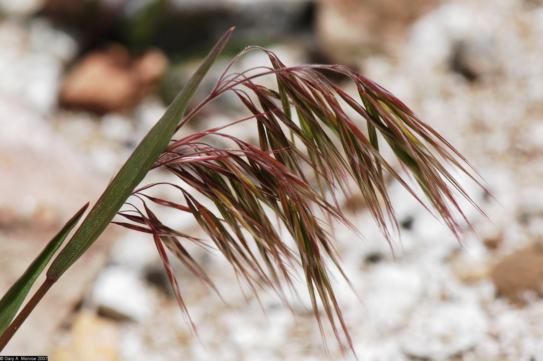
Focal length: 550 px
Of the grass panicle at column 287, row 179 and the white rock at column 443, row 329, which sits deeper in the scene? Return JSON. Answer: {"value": "white rock"}
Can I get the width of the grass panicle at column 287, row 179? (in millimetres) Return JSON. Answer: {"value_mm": 49}
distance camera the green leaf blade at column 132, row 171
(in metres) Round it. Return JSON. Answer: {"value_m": 0.08}
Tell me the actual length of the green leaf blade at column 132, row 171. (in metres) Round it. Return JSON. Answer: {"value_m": 0.05}
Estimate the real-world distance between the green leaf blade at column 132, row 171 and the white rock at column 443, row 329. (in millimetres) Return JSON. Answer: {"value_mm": 118}
